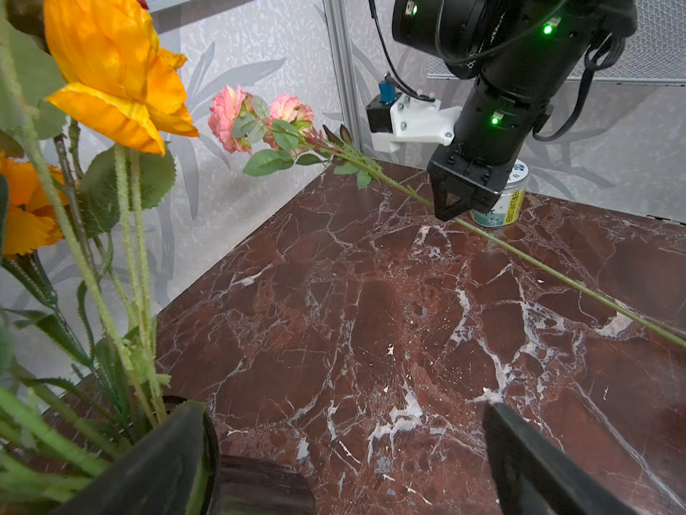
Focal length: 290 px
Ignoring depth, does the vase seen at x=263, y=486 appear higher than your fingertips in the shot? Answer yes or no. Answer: No.
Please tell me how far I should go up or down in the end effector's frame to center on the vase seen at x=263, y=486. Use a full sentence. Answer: The gripper's vertical error to the vase seen at x=263, y=486, expressed in its own frame, is 16.4 cm down.
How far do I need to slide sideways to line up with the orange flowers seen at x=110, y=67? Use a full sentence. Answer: Relative to the jaws, the side-to-side position of the orange flowers seen at x=110, y=67 is 9.3 cm left.
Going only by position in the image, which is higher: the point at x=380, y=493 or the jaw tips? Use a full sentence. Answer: In the image, the jaw tips appear higher than the point at x=380, y=493.
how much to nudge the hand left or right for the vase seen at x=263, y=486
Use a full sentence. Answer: To be in line with the vase seen at x=263, y=486, the fingertips should slide 6.2 cm left.
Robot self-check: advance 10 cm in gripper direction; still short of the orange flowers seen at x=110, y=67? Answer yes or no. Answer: no
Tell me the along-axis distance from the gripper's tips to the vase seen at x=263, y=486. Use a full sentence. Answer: In the pointing direction, the distance still to close between the jaws and the vase seen at x=263, y=486 is 6.2 cm.
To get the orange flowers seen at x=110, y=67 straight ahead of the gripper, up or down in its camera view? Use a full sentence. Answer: For pointing at the orange flowers seen at x=110, y=67, the required shift in the wrist image is up.
